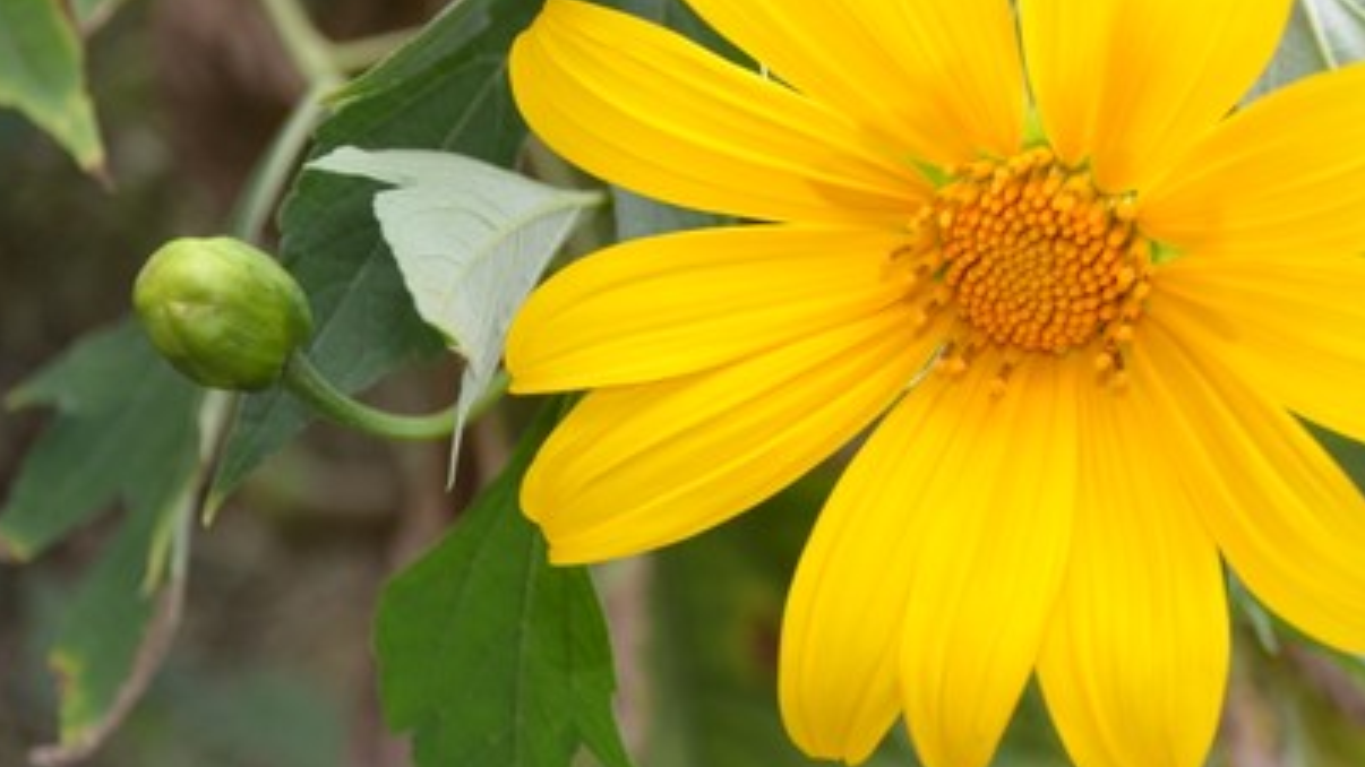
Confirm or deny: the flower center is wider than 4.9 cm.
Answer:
Nope
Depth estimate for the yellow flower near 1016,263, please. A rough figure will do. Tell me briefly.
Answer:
Around 38 cm.
